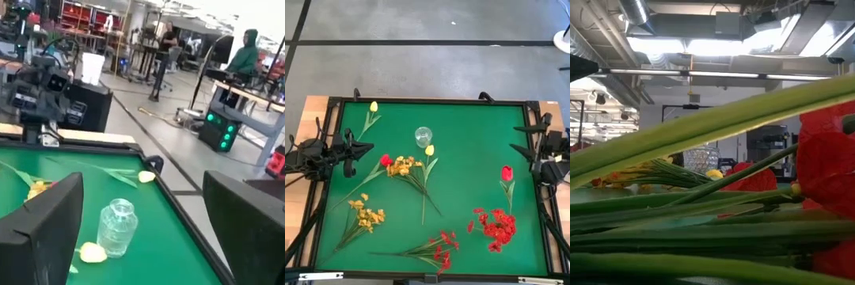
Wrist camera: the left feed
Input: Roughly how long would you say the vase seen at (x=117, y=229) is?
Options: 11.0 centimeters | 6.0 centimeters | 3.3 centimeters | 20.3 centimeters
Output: 11.0 centimeters
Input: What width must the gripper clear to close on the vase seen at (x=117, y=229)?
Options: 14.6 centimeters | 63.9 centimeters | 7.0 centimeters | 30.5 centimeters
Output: 7.0 centimeters
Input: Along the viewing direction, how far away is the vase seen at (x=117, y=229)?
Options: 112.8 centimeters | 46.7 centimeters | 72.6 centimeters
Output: 46.7 centimeters
